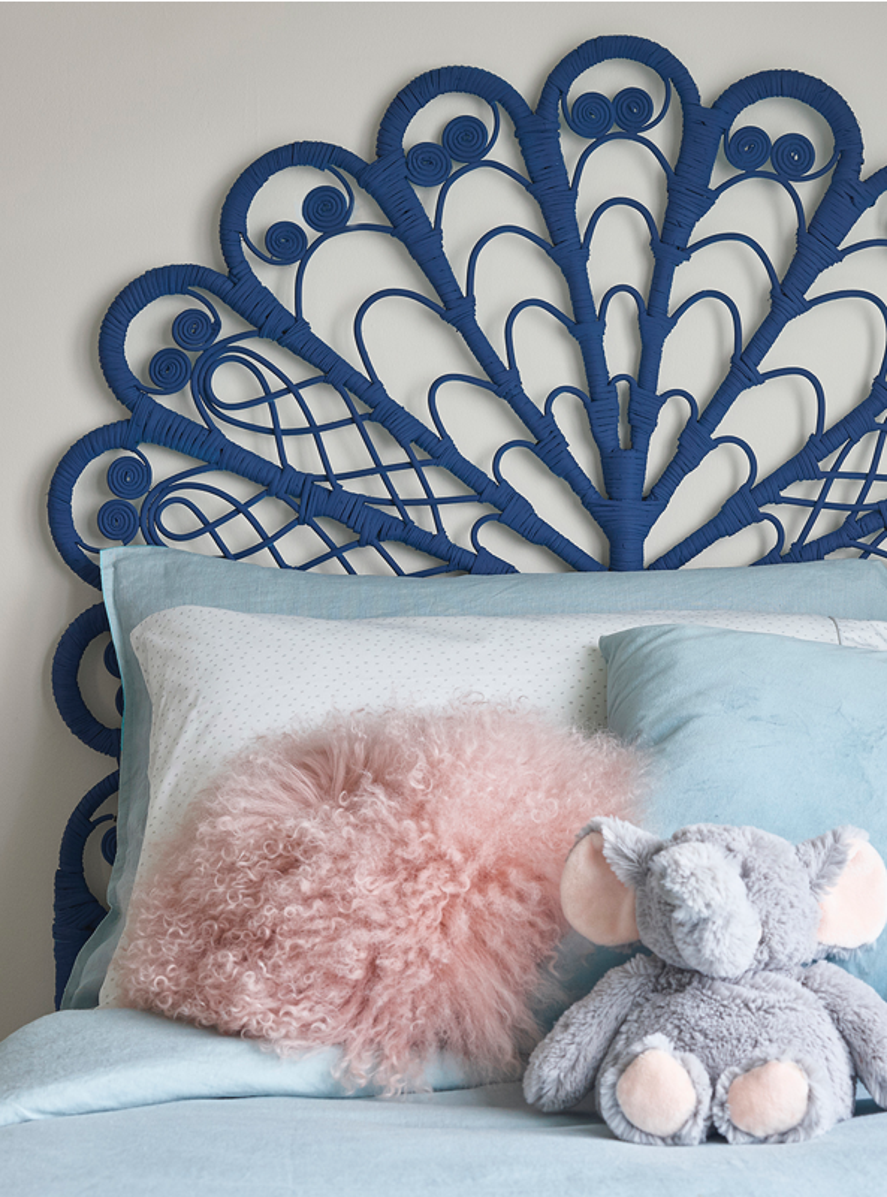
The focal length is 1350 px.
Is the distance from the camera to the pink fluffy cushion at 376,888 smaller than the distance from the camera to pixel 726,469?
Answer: Yes.
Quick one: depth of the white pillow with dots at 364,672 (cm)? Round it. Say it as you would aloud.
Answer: One hundred thirteen centimetres.
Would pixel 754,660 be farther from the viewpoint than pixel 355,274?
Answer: No.
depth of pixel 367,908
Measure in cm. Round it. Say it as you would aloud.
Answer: Eighty-nine centimetres.
